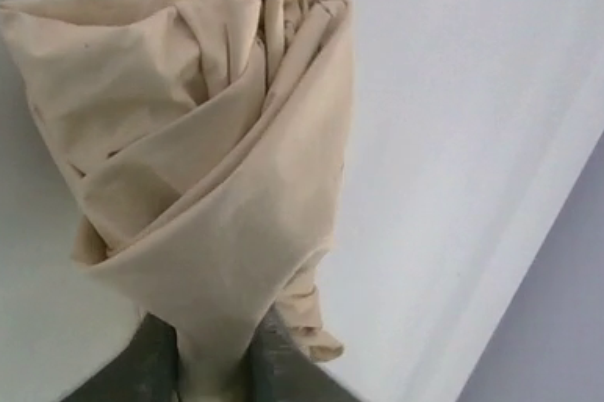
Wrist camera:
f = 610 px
<question>What's the forward offset of the spot at pixel (185, 99) from the fingertips along the tool axis? I need it in cm.</question>
<answer>About 0.5 cm</answer>
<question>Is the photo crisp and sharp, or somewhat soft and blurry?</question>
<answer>Somewhat soft and blurry</answer>
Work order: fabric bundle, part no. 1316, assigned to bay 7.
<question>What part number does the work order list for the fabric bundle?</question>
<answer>1316</answer>
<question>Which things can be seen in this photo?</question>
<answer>Beige fabric, dark gripper fingers, a pale surface</answer>
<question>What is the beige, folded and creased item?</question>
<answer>A piece of cloth</answer>
